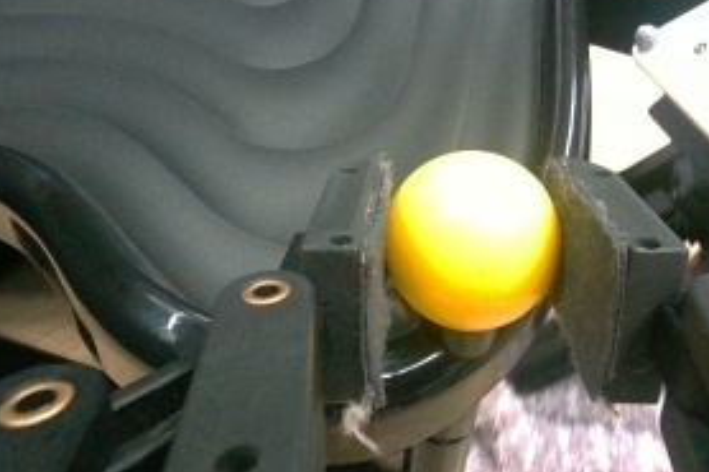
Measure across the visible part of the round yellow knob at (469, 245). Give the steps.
Real size ≈ 3.1 cm
Edge pixels: (409, 306), (537, 178)
Size in the image = √((537 − 409)² + (306 − 178)²) = 181 px
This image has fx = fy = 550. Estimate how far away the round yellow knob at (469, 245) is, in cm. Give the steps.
Distance from the camera = focal length × real size ÷ size in the image = 550 × 3.1 ÷ 181 = 9.4 cm
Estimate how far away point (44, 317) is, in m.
0.22
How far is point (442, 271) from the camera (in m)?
0.09
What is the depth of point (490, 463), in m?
0.19
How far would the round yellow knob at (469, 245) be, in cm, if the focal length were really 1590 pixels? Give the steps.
Distance from the camera = focal length × real size ÷ size in the image = 1590 × 3.1 ÷ 181 = 27.2 cm
